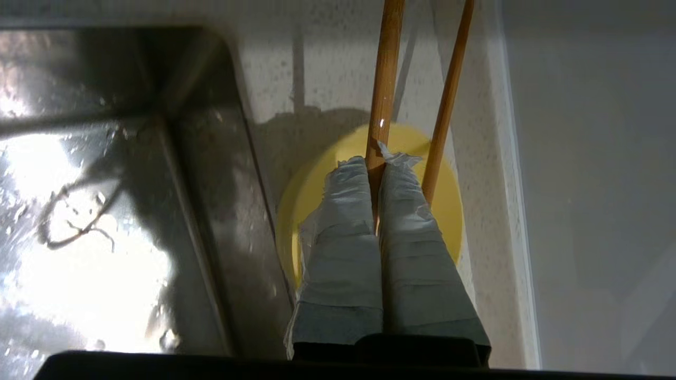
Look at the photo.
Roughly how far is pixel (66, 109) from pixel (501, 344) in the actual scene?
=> ~0.461 metres
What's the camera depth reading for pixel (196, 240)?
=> ~0.380 metres
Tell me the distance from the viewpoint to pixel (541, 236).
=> ~0.284 metres
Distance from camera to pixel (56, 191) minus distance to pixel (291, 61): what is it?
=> ~0.106 metres
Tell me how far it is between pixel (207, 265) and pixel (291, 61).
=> ~0.267 metres
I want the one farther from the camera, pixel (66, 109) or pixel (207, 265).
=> pixel (207, 265)
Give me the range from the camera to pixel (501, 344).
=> ~0.308 metres
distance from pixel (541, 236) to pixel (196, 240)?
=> ~0.343 metres
